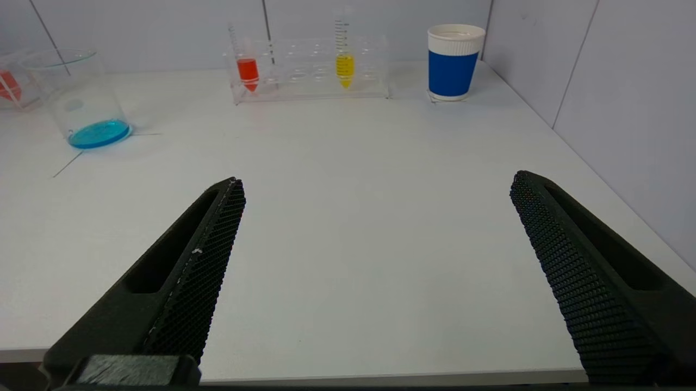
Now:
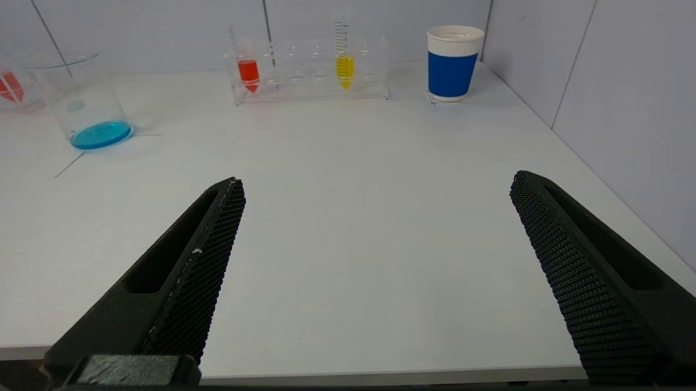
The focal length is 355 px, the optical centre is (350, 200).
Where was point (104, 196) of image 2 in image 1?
[102, 196]
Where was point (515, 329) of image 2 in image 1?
[517, 331]
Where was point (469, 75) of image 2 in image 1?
[470, 74]
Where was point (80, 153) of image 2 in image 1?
[78, 152]
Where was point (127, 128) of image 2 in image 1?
[125, 127]
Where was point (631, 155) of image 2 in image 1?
[633, 154]
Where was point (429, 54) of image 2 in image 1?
[430, 53]
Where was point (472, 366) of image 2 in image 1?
[474, 368]
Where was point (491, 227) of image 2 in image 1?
[493, 228]
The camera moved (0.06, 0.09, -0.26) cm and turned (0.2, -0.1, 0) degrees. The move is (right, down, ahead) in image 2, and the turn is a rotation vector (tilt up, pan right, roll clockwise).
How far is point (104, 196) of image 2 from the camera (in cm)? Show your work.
In image 1: (102, 196)
Lens distortion: small
With the camera's turn undone = (102, 196) rotated by (-0.2, 0.1, 0) degrees = (103, 197)
Disparity in x = 103 − 104 = -1 px, too small to triangulate
Estimated depth ≈ 36.7 cm
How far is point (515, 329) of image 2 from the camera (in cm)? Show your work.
In image 1: (517, 331)
Lens distortion: small
With the camera's turn undone = (517, 331) rotated by (-0.2, 0.1, 0) degrees = (518, 333)
Disparity in y = 333 − 329 = 4 px, too small to triangulate
Estimated depth ≈ 23.1 cm
